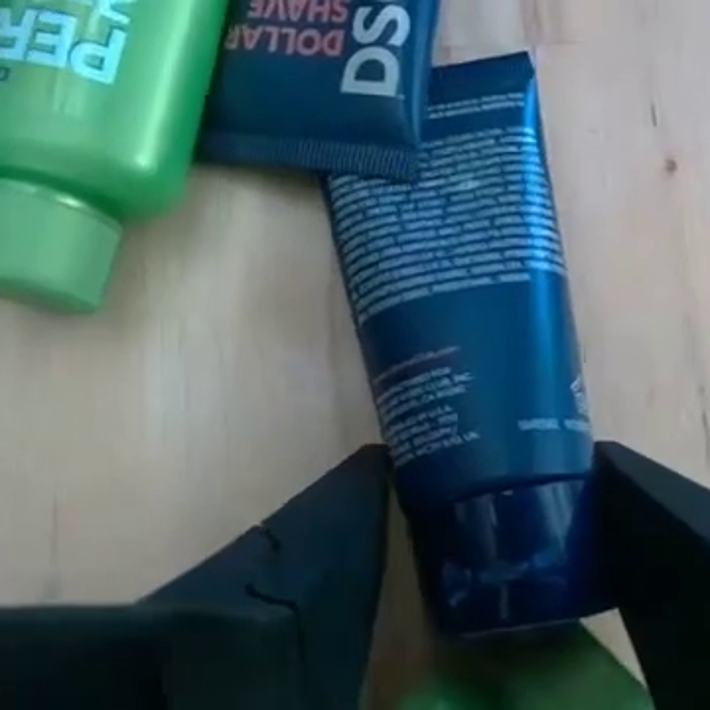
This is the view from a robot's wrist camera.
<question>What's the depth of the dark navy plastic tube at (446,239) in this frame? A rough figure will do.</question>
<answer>It's about 0.10 m away.</answer>
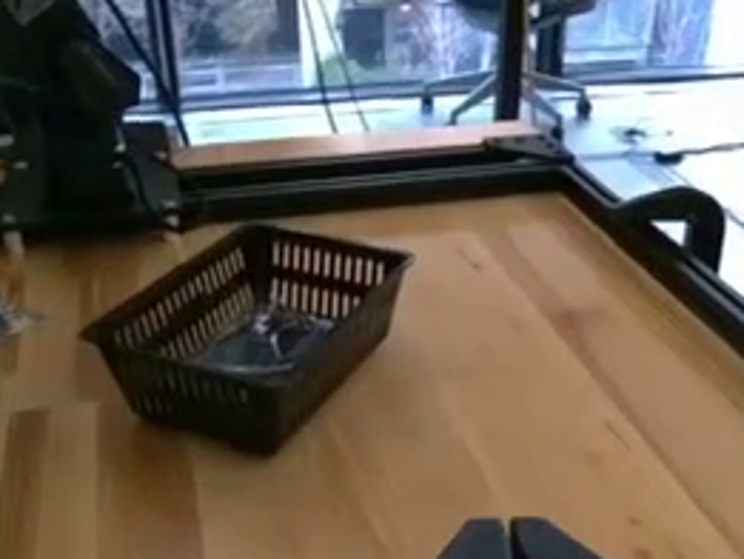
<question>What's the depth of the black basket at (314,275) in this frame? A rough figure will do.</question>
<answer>It's about 0.55 m away.</answer>
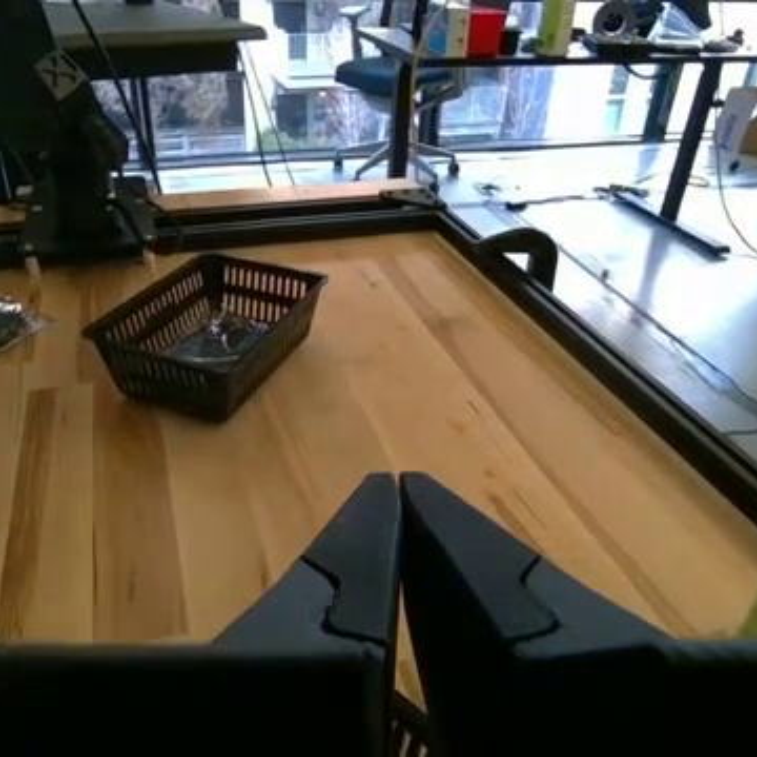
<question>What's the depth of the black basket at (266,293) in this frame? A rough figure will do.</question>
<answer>It's about 0.55 m away.</answer>
